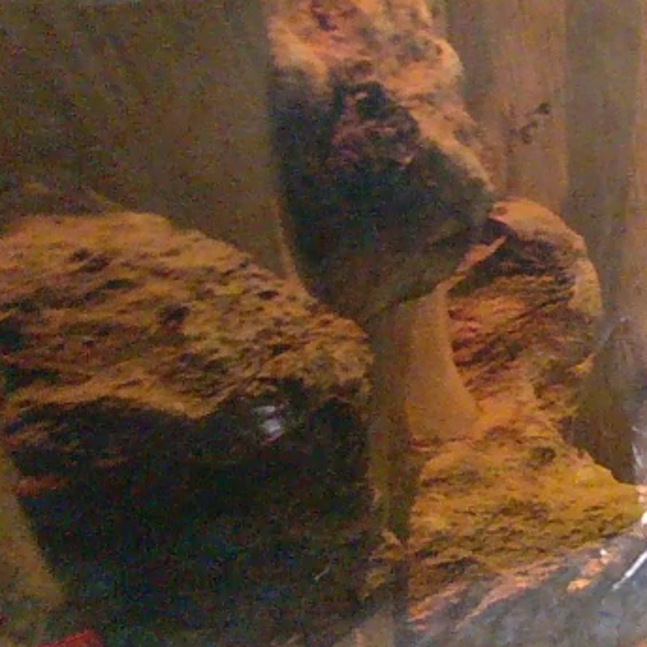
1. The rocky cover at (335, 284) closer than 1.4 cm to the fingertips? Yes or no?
no
